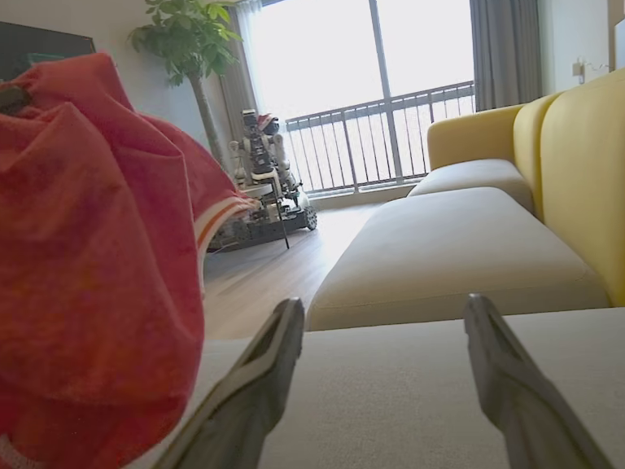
(1) Is point (x=334, y=116) more than 7.3 meters from where the picture was taken? Format: JSON
Solution: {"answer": false}
(2) From the camera's point of view, is point (x=573, y=53) or the garment at (x=35, y=275) farther away? Format: JSON
Solution: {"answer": "point (x=573, y=53)"}
(3) I need to know which is nearer the camera, point (x=395, y=20) or point (x=53, y=23). Format: JSON
Solution: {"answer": "point (x=53, y=23)"}
(4) How far would I have to move to get from the garment at (x=35, y=275) to point (x=573, y=53) in a straight line in m? Format: JSON
Solution: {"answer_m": 2.71}
(5) How far do you reckon point (x=53, y=23) is from point (x=51, y=414) in m? Format: JSON
Solution: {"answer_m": 3.42}
(6) Point (x=51, y=414) — depth in m? Format: JSON
Solution: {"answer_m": 0.21}
(7) What is the distance between point (x=106, y=8) and point (x=162, y=153), measured point to point in m? Format: JSON
Solution: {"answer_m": 3.74}
